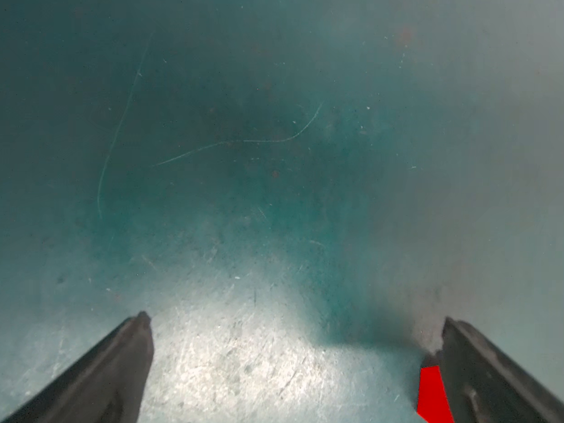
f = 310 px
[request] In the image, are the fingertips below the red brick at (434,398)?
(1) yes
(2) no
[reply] 2
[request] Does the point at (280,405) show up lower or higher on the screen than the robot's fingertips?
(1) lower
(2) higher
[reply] 1
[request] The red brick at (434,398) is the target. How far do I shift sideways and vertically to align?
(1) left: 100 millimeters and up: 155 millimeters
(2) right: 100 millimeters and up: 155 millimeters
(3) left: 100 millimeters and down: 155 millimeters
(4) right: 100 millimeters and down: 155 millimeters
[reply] 4
